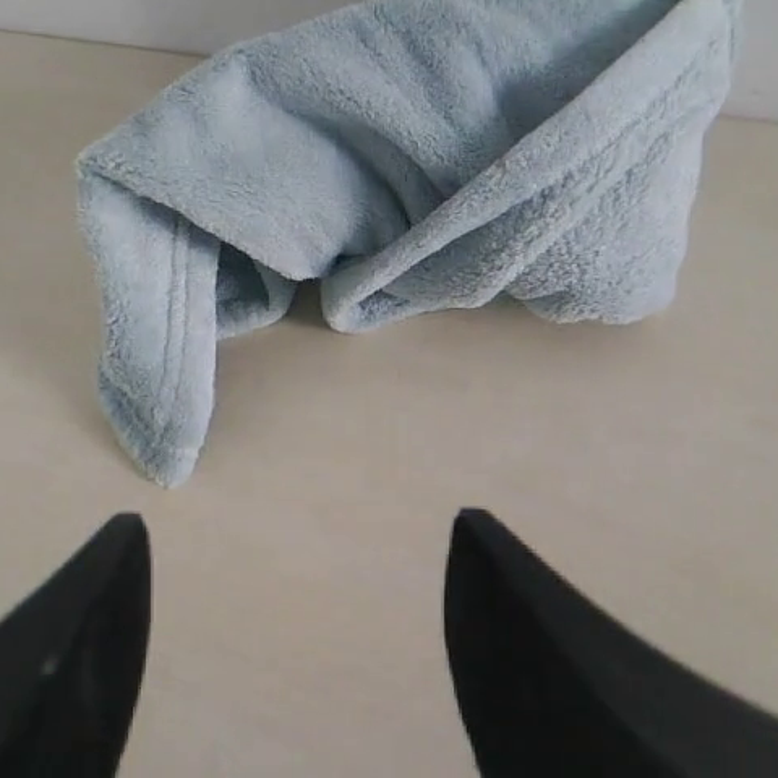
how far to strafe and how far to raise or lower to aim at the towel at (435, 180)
right 5.6 cm, up 2.7 cm

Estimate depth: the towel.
roughly 31.5 cm

